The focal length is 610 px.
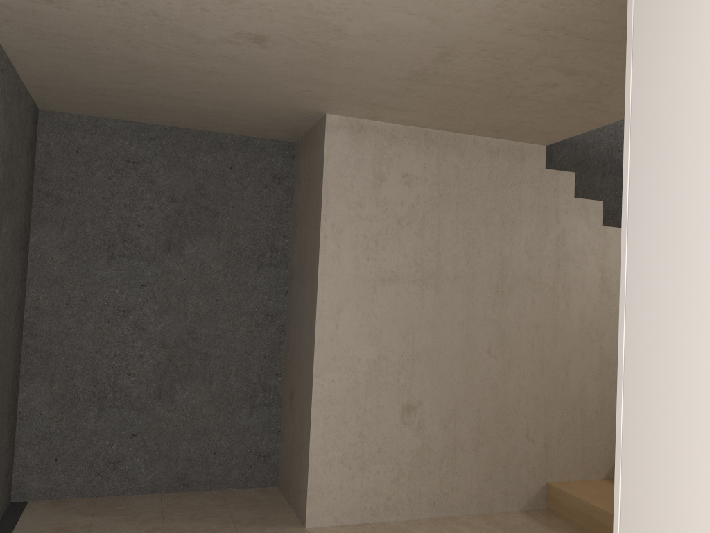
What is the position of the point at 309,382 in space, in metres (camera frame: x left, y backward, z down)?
(0.28, -3.76, 0.71)

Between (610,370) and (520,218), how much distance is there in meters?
1.30

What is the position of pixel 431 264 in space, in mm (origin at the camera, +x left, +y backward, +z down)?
(-496, -3977, -11)

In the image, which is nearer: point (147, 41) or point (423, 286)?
point (147, 41)

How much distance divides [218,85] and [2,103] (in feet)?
3.45

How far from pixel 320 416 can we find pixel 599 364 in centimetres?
208

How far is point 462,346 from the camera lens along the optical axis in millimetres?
4031

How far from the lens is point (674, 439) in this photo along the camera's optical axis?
1326 mm

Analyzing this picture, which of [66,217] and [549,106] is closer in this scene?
[549,106]

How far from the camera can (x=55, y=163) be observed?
4.00 m

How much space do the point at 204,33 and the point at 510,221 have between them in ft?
7.84

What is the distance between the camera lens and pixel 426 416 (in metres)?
3.93

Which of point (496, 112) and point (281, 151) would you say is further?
point (281, 151)

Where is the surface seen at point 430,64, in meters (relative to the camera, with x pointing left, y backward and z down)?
(-0.36, -2.89, -0.95)

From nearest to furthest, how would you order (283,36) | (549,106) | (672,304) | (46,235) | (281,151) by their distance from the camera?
(672,304) < (283,36) < (549,106) < (46,235) < (281,151)

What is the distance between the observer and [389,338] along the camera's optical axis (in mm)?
3864

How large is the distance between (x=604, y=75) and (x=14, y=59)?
2.91 metres

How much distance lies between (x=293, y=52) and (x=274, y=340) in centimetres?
223

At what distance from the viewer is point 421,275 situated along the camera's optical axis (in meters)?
3.95

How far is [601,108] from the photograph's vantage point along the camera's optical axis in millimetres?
3425

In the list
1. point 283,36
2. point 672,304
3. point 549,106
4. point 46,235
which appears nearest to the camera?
point 672,304

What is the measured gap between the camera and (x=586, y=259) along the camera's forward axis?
14.4ft

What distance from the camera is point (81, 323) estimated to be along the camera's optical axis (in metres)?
4.02
